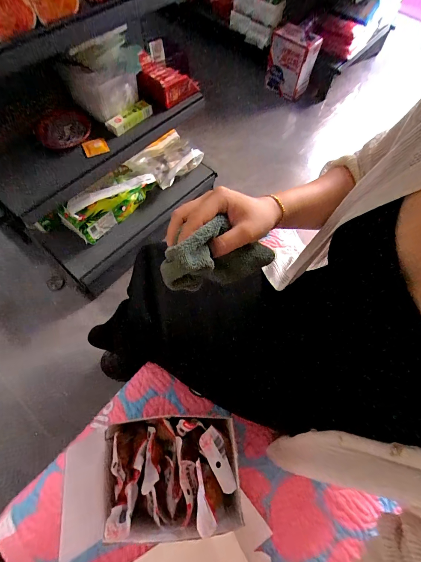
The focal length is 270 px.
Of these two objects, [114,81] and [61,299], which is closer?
[114,81]

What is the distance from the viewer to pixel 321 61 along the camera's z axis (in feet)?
4.70

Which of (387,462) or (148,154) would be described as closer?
(387,462)

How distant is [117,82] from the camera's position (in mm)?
737

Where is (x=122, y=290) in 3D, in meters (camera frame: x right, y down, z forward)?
(-0.343, 0.036, 1.055)

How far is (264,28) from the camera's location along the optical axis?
4.474 feet

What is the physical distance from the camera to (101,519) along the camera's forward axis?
0.31 meters

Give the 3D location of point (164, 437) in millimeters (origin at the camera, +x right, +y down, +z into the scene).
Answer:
(-71, 239, 414)

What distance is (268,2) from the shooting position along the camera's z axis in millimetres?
1255

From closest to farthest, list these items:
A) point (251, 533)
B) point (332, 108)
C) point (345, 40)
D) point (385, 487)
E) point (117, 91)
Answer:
point (385, 487), point (251, 533), point (117, 91), point (345, 40), point (332, 108)

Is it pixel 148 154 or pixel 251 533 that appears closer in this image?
pixel 251 533

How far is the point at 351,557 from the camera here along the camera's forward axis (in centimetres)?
42.8

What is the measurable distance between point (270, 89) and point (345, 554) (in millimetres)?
1771

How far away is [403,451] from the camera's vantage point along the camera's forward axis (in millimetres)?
221

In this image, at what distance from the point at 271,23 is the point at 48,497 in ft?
6.48

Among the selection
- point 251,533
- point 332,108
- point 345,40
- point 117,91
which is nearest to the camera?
point 251,533

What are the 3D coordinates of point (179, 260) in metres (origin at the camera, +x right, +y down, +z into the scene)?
(-0.029, -0.019, 0.250)

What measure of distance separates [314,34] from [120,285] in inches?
61.59

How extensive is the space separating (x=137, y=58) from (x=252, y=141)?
756mm

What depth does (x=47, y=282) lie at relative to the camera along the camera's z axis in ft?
3.34

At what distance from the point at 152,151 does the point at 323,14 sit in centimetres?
117.2

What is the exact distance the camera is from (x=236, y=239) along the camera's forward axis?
282mm

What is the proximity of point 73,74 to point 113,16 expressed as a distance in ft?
0.49
